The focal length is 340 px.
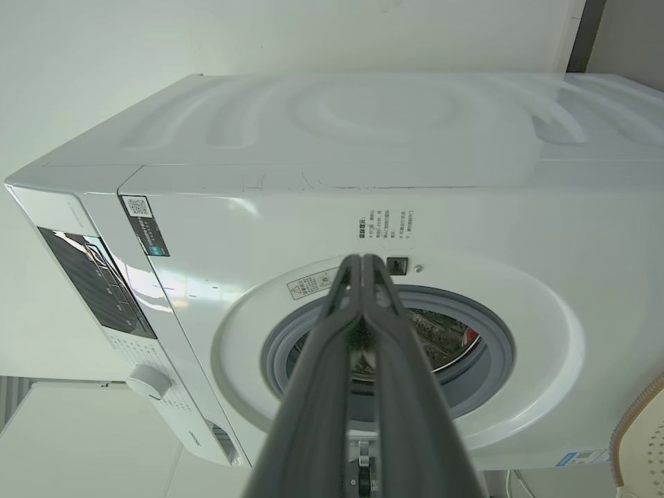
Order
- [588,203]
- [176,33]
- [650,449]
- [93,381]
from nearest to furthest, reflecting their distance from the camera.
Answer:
[588,203] → [650,449] → [176,33] → [93,381]

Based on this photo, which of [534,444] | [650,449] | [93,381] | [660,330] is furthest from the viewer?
[93,381]

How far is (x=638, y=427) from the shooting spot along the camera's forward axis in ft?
1.46

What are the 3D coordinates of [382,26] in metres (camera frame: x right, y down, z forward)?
(0.112, -0.493, 0.739)

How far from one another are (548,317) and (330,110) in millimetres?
389

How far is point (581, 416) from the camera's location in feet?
1.65

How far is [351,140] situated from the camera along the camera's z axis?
14.71 inches

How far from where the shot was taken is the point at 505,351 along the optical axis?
435 mm

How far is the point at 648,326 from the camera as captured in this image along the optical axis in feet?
1.21

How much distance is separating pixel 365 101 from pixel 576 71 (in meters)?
0.61

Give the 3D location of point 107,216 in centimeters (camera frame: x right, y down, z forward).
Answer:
(-20.4, -3.0, 32.5)

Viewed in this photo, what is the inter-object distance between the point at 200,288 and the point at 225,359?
14.4cm

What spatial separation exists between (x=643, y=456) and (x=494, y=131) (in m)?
0.53

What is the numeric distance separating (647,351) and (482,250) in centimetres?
30.5

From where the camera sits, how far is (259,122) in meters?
0.44

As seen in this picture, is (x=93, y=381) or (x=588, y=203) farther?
(x=93, y=381)

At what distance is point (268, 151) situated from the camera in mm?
358

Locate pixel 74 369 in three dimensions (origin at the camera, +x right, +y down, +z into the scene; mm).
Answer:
(-1094, 514, 1513)

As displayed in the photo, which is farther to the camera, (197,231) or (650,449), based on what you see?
(650,449)

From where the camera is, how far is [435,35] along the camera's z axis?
740mm

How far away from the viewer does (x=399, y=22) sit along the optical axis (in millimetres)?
731

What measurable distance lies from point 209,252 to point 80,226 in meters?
0.12

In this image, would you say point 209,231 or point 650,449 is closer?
point 209,231
